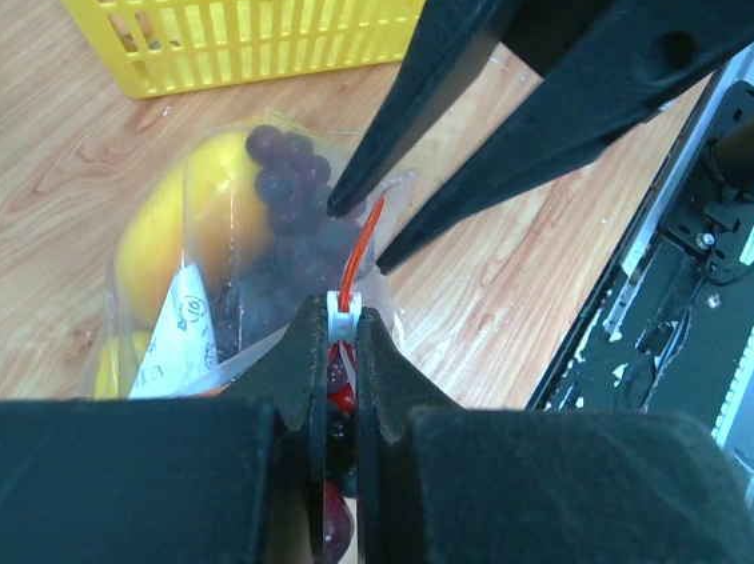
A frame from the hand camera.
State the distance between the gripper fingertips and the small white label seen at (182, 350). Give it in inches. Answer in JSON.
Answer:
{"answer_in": 2.5}
